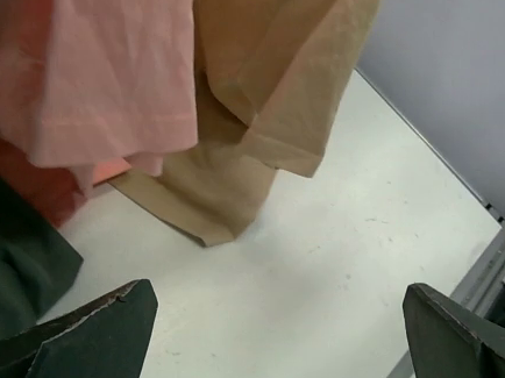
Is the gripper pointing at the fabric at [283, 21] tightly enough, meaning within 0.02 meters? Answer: no
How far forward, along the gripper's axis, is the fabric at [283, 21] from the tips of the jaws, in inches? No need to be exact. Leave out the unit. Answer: 11
